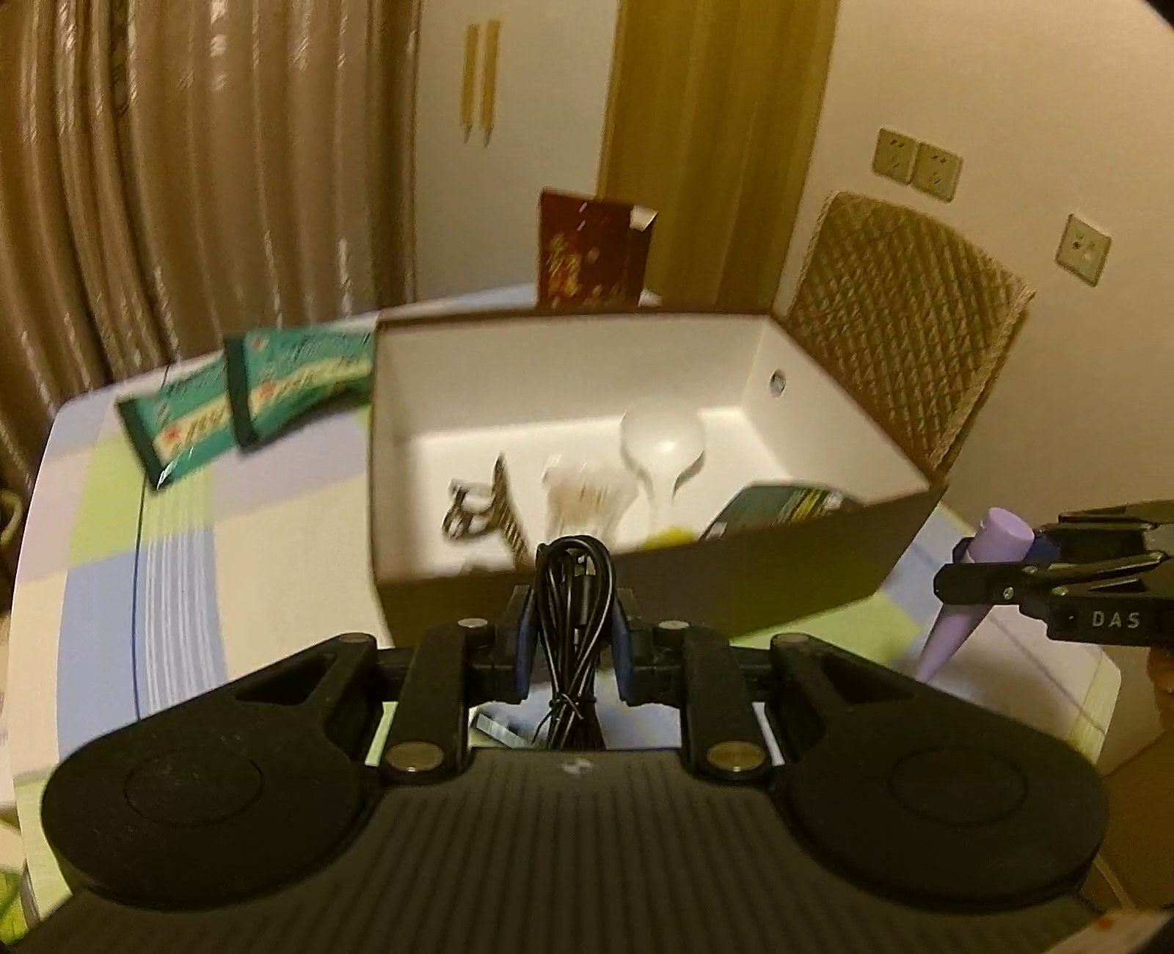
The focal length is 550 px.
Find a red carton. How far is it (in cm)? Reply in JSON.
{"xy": [591, 249], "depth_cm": 54.4}
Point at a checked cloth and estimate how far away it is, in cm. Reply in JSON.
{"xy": [184, 587], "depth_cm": 30.6}
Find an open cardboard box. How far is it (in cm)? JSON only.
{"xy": [808, 580], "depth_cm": 30.7}
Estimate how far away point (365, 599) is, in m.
0.33
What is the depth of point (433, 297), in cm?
137.0
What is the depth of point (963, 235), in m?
0.69
